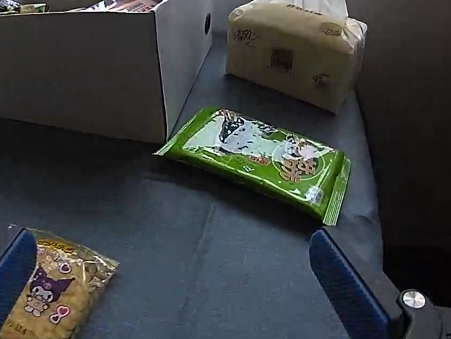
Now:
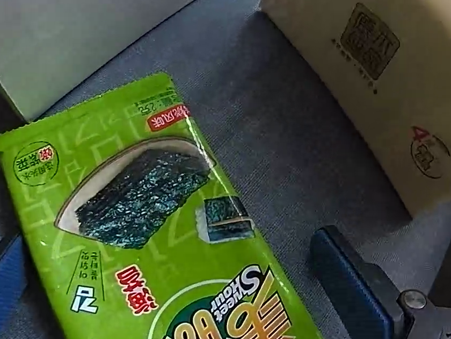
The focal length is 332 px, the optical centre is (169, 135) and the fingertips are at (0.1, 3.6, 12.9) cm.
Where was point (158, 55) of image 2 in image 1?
[199, 100]
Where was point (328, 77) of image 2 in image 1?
[270, 83]
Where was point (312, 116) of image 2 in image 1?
[273, 99]
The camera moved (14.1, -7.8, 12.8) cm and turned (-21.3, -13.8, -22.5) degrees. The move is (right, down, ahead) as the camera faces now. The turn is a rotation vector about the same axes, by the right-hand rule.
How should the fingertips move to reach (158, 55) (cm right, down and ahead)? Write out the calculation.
Match in image 1: (199, 100)
Lens distortion: small
Corrected for the turn = (199, 100) rotated by (21.3, 13.8, 22.5) degrees = (331, -5)
Parallax in x = 331 − 158 = 173 px
Pixels from centre = 331 − 169 = 162 px
Depth = (focal length × move right − pixels from centre × move ahead) / parallax = (332 × 14.1 − 162 × 12.8) / 173 = (4681.2 − 2073.6) / 173 = 2607.6 / 173 = 15.1 cm
Right of the camera = (x − centre x) × depth / focal length = (158 − 169) × 15.1 / 332 = -0.5 cm
Down from the camera = (y − centre y) × depth / focal length = (55 − 135) × 15.1 / 332 = -3.6 cm
From the fingertips = (right, down, depth) − fingertips = (-0.5, -3.6, 15.1) − (0.1, 3.6, 12.9) = (-0.6, -7.2, 2.2) cm
If I closed now, would that point be between the fingertips? no
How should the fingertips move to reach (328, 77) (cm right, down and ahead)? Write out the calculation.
Match in image 1: (270, 83)
Lens distortion: large, but it has little effect on this depth
Corrected for the turn = (270, 83) rotated by (21.3, 13.8, 22.5) degrees = (429, 4)
Parallax in x = 429 − 328 = 101 px
Pixels from centre = 429 − 169 = 260 px
Depth = (focal length × move right − pixels from centre × move ahead) / parallax = (332 × 14.1 − 260 × 12.8) / 101 = (4681.2 − 3328) / 101 = 1353.2 / 101 = 13.4 cm
Right of the camera ≈ 7.1 cm
Down from the camera ≈ -2.6 cm
From the fingertips = (right, down, depth) − fingertips = (7.1, -2.6, 13.4) − (0.1, 3.6, 12.9) = (7.0, -6.2, 0.5) cm
If I closed now, would that point be between the fingertips? no
